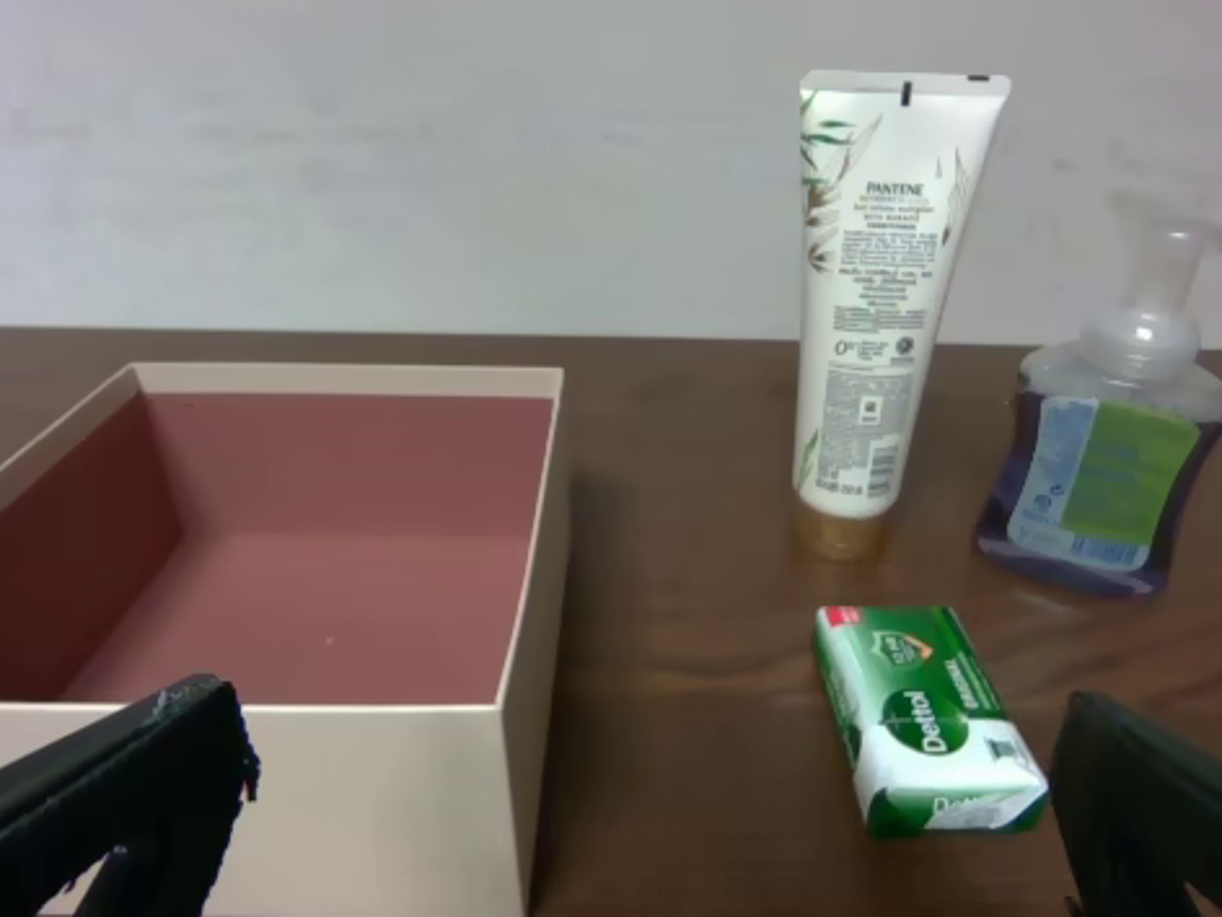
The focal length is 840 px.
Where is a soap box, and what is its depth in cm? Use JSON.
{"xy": [946, 773], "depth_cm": 26.2}
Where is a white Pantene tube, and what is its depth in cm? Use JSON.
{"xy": [894, 128], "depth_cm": 31.5}
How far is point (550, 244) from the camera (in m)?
0.59
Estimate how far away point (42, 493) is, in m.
0.31
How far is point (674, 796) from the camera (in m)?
0.28
